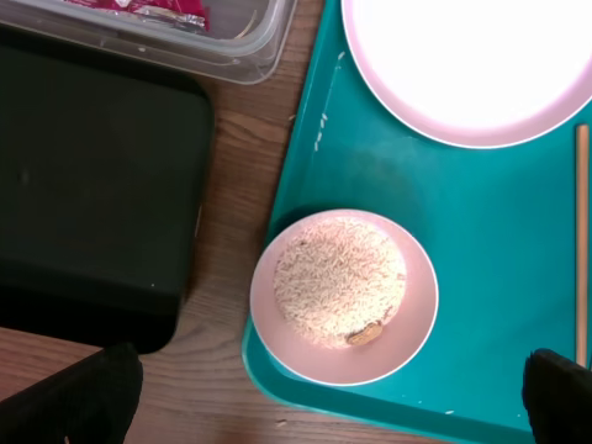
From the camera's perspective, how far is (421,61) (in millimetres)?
262

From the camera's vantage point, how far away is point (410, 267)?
27.9 cm

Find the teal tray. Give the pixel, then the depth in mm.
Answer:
(495, 322), 299 mm

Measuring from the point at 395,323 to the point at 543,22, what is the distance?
23.0cm

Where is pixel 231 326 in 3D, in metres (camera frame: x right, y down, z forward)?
(-0.049, 0.081, 0.316)

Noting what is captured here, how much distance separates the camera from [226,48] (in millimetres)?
269

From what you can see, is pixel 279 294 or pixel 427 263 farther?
pixel 279 294

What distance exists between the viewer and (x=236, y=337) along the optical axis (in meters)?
0.318

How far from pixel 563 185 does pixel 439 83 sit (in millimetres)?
119

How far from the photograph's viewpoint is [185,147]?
11.31 inches

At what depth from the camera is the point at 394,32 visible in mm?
259

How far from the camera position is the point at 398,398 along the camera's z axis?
31.7 centimetres

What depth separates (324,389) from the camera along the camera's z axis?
31.9cm

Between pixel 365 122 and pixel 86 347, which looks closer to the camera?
pixel 365 122

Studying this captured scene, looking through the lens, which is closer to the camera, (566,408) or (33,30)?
(566,408)

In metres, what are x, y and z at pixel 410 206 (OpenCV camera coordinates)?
(0.083, -0.011, 0.286)

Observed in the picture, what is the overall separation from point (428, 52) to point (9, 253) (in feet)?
1.083

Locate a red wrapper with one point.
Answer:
(167,10)

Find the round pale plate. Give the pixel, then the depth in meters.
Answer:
(489, 62), 0.260 meters

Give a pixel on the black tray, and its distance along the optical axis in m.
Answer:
(62, 185), 0.297 m
